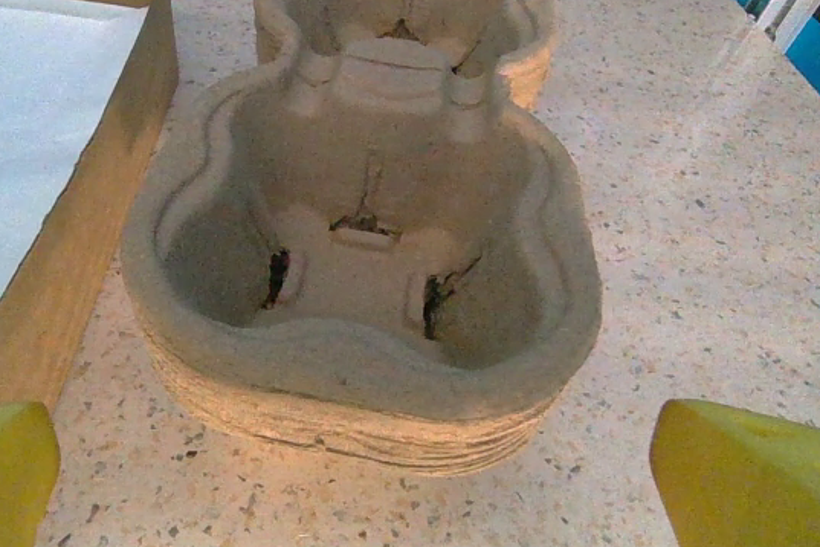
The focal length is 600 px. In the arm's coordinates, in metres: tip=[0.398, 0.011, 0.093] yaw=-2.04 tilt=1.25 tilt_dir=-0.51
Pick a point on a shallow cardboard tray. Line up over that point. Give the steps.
Shallow cardboard tray: pixel (100, 208)
Going straight down, the gripper lands: below the image
Error right in the image: about -0.074 m
Error up in the image: about 0.093 m
Image right, in the arm's axes = (cos(yaw), sin(yaw)) = (cos(-2.04), sin(-2.04)) = (-0.452, -0.892)
Image up, in the arm's axes = (-sin(yaw), cos(yaw)) = (0.892, -0.452)
Move = error right * image right + error up * image up = -0.074 * (-0.452, -0.892) + 0.093 * (0.892, -0.452) = (0.116, 0.024) m
Goal = tip + move = (0.398, 0.011) + (0.116, 0.024) = (0.514, 0.035) m
Distance to move = sqrt(0.116^2 + 0.024^2) = 0.118 m
Lined up before moving (within 0.02 m)? 0.118 >= 0.02, so no
